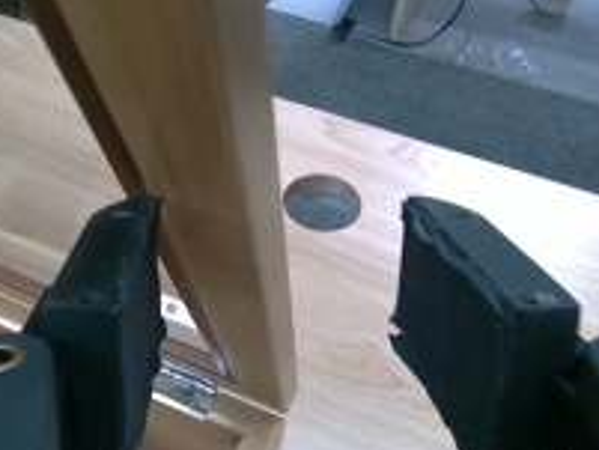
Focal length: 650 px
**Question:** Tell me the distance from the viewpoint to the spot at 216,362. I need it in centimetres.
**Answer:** Roughly 23.5 centimetres.

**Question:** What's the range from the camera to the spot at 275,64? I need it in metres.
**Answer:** I'd say 1.613 metres.

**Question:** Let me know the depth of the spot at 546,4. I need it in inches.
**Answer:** 73.4 inches from the camera.

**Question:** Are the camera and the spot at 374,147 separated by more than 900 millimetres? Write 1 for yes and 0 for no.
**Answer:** 0

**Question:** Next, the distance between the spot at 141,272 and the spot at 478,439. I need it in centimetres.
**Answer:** 4.6 centimetres

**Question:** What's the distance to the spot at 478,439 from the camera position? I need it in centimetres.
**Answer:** Somewhere near 8.1 centimetres.

